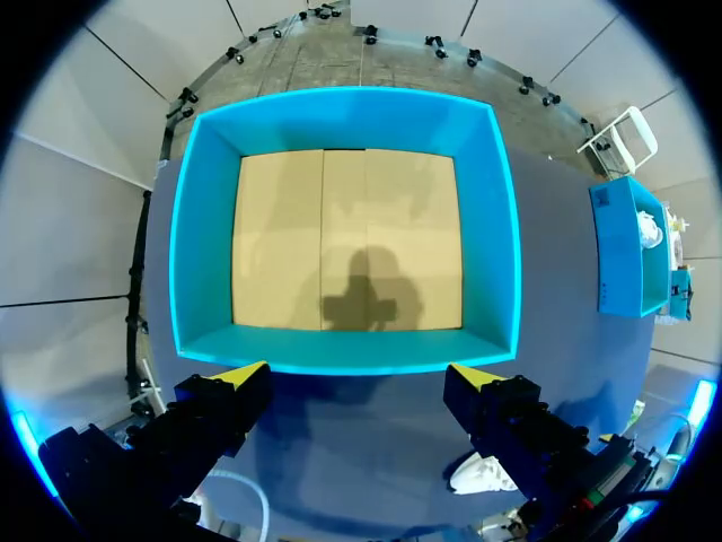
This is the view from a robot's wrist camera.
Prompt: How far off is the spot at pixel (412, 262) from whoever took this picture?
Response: 33.8 cm

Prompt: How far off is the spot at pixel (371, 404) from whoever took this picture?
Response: 34.3 cm

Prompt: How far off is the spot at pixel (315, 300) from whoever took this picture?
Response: 33.8 cm

